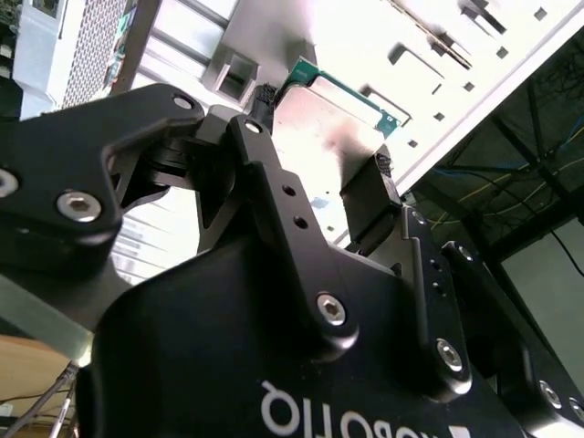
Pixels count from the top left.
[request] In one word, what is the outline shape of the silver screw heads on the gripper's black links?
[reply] Round
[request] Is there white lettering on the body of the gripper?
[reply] Yes, there is.
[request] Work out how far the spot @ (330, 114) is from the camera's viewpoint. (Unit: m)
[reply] 0.146
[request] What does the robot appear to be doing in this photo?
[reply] It seems to be gripping a flat metallic part with a green edge, over a metal chassis.
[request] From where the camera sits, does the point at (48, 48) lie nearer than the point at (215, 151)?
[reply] no
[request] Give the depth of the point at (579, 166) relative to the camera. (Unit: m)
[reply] 1.464
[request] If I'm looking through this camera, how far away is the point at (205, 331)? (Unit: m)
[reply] 0.062
